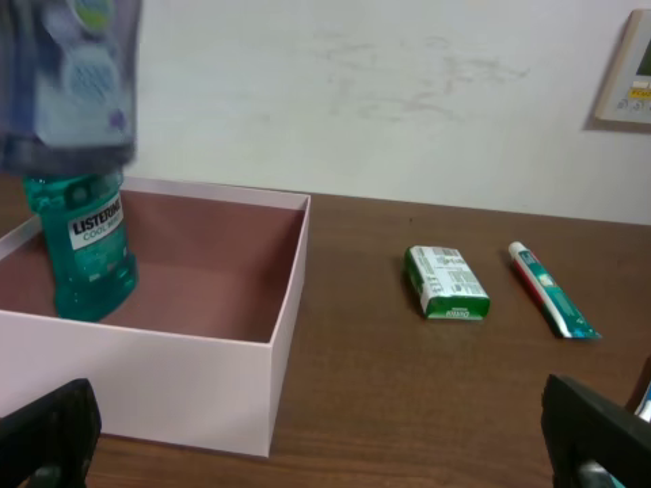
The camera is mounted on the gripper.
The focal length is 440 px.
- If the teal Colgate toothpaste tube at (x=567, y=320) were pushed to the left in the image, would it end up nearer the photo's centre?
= yes
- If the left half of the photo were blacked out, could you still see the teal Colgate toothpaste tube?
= yes
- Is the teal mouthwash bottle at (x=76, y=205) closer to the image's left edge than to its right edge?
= yes
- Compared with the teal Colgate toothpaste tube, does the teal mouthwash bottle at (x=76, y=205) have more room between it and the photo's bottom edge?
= yes
